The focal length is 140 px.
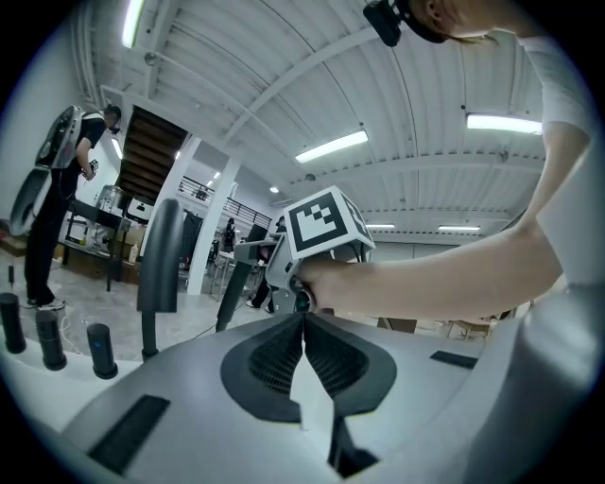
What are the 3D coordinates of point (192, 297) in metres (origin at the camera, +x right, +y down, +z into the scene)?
(-1.683, 0.825, 1.809)

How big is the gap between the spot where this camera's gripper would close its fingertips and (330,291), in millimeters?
43

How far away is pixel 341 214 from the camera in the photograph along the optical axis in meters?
0.13

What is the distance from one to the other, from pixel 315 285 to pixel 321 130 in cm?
249.8

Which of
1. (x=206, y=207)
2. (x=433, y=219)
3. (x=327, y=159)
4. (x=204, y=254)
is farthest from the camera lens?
(x=206, y=207)

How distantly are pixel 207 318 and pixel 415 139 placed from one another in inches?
145.52

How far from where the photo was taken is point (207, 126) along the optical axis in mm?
1815

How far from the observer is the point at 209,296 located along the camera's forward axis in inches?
83.81

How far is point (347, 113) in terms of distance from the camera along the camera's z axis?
1476 mm

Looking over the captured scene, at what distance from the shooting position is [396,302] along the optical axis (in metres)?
0.12

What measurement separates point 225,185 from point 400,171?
10.074 ft

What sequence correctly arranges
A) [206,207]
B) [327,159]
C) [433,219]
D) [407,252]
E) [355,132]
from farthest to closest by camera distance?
[206,207]
[407,252]
[433,219]
[327,159]
[355,132]

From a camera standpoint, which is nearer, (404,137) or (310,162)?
(404,137)

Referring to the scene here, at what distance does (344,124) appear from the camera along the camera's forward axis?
5.410ft

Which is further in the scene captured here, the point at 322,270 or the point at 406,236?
the point at 406,236

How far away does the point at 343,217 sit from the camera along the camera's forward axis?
0.12 metres

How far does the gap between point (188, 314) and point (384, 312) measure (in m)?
1.99

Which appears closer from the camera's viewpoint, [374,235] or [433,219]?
[433,219]

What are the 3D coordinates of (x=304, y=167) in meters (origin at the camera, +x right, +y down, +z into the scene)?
(0.068, -1.614, 2.805)

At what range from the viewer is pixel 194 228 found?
2.27 meters

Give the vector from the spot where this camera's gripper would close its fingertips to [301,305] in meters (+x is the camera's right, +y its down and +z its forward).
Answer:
(-0.009, 0.017, 0.044)

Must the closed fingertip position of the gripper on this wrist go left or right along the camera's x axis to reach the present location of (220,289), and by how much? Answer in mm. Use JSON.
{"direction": "left", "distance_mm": 1318}

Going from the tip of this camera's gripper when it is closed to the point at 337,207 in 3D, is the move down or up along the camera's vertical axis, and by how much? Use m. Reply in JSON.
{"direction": "up", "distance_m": 0.088}

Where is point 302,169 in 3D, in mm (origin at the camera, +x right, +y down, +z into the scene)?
(29, -1626, 2909)

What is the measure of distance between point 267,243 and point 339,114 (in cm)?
229.1

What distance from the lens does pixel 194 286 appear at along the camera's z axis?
6.366ft

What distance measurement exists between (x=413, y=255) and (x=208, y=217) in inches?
223.48
